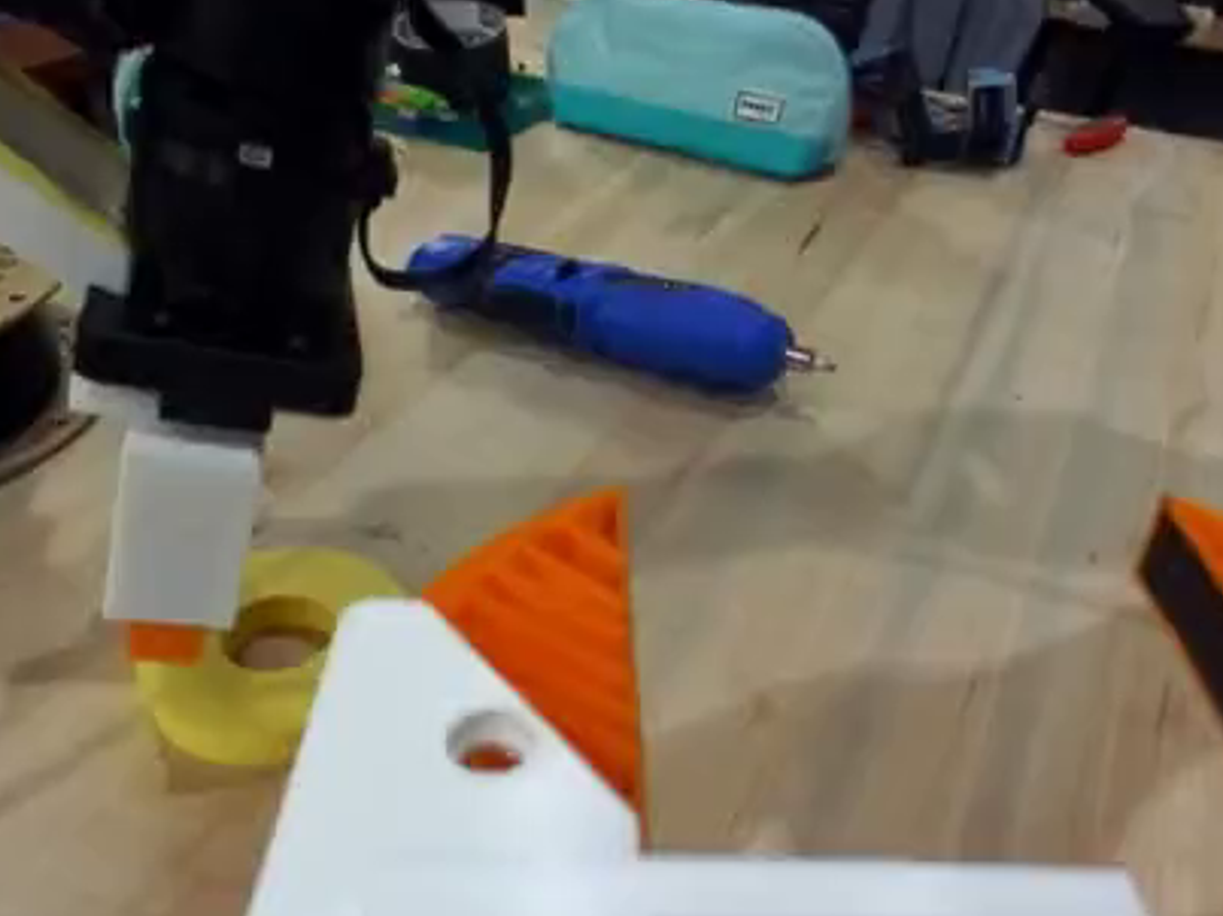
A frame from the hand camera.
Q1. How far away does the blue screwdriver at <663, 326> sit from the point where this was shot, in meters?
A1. 0.518 m

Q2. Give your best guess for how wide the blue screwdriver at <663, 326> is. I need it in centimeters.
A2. 4.4 cm

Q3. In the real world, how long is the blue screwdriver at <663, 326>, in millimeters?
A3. 192 mm

